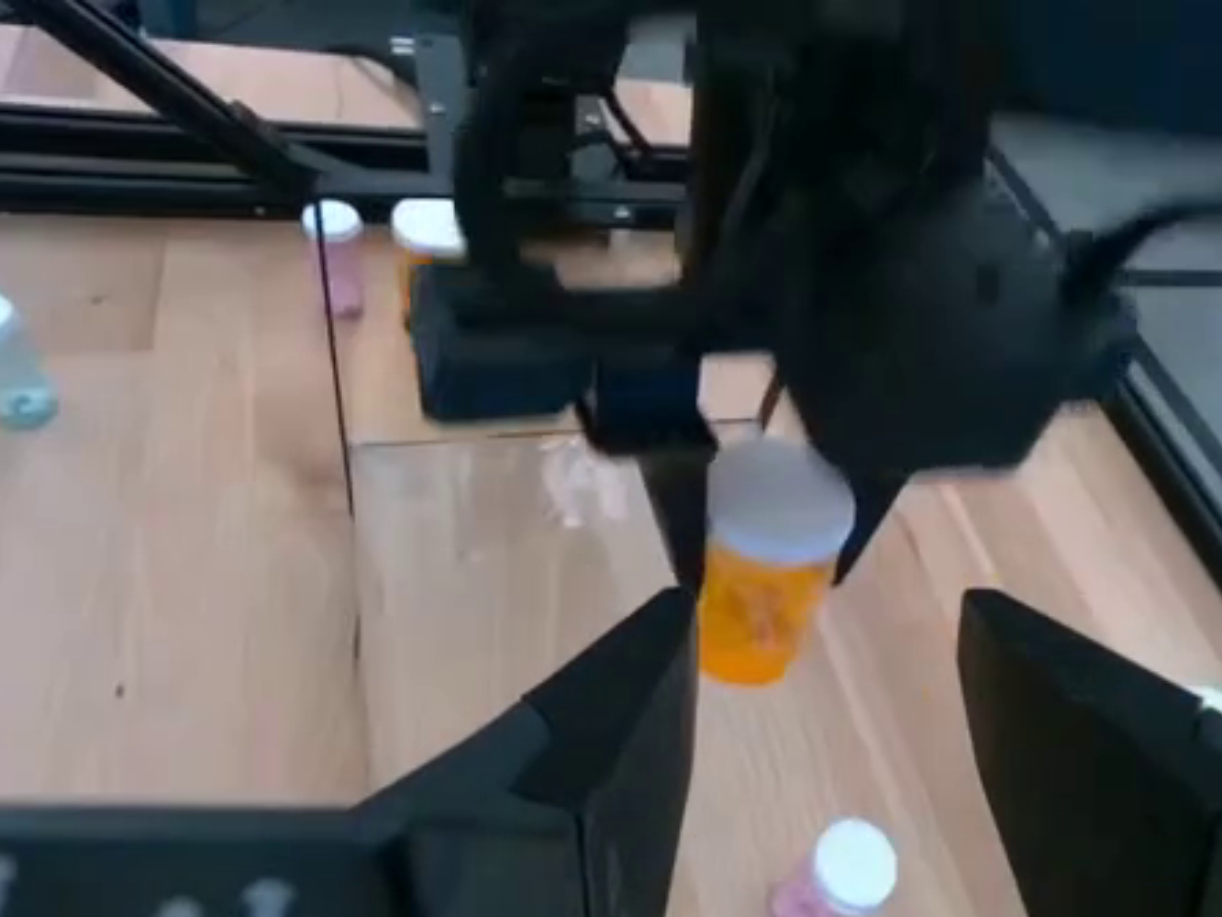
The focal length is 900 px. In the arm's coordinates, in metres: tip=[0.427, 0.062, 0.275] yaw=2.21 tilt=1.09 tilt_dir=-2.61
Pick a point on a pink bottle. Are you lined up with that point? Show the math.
Pink bottle: pixel (840, 882)
Spot straight below the gripper: below the picture
Gap right in the picture ≈ 0.058 m
Gap up in the picture ≈ 0.031 m
Picture right, in the arm's axes = (cos(yaw), sin(yaw)) = (cos(2.21), sin(2.21)) = (-0.597, 0.803)
Picture up, in the arm's axes = (-sin(yaw), cos(yaw)) = (-0.803, -0.597)
Move = gap right × picture right + gap up × picture up = 0.058 × (-0.597, 0.803) + 0.031 × (-0.803, -0.597) = (-0.060, 0.028) m
Target = tip + move = (0.427, 0.062) + (-0.060, 0.028) = (0.367, 0.090) m
Length of the move = √((-0.060)² + 0.028²) = 0.066 m
Lined up (within 0.02 m)? 0.066 ≥ 0.02, so no
